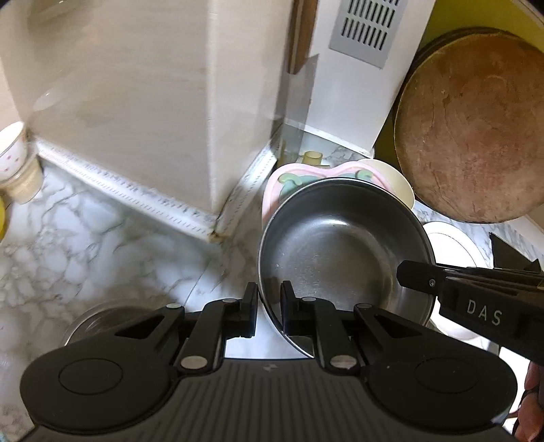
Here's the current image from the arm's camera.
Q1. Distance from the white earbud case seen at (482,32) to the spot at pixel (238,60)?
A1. There isn't a white earbud case in this view.

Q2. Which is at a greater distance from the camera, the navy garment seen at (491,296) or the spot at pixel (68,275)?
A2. There isn't a navy garment in this view.

Q3. Compare the spot at pixel (133,242) with the spot at pixel (356,191): which one is closer to the camera?
A3. The spot at pixel (356,191), by the look of it.

Q4. How far off is the spot at pixel (347,236) from whoever took this picture?
A4. About 18.2cm from the camera.

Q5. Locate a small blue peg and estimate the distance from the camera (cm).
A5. There isn't a small blue peg in this view.

Q6. Judging from the image, how far is the spot at pixel (449,191) from the steel bowl seen at (343,245)?
A6. 33.8cm or so.

